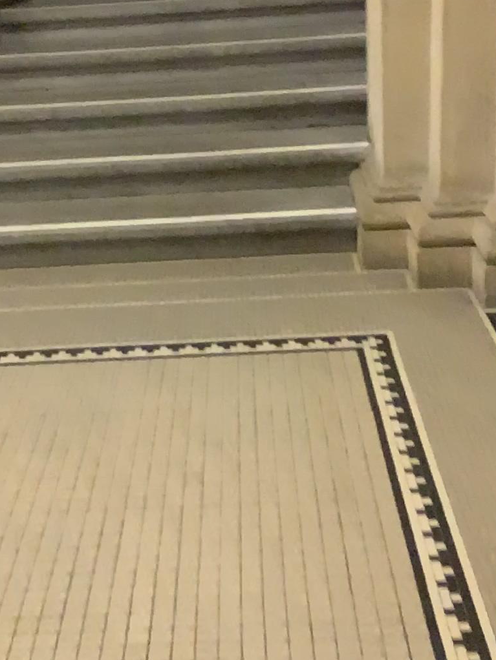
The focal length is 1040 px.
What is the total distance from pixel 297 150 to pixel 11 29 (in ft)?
5.18

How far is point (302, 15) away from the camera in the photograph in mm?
4626

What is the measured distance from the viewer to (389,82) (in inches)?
140

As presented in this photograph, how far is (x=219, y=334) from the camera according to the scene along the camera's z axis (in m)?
3.25

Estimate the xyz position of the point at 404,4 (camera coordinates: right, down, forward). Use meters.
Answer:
(0.52, -1.07, 3.37)

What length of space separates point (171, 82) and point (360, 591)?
111 inches

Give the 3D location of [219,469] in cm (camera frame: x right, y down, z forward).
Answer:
(-7, 34, 258)

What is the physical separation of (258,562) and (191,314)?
126 centimetres

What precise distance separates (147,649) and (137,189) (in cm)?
224

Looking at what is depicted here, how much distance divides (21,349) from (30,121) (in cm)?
137

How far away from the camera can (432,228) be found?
11.3 ft

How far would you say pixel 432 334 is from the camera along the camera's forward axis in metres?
3.16

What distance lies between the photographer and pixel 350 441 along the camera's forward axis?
8.73ft

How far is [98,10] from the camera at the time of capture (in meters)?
4.76

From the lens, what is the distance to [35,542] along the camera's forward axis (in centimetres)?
234

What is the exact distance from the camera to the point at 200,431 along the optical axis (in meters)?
2.74

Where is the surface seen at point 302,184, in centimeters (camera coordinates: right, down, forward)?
(21, -55, 393)
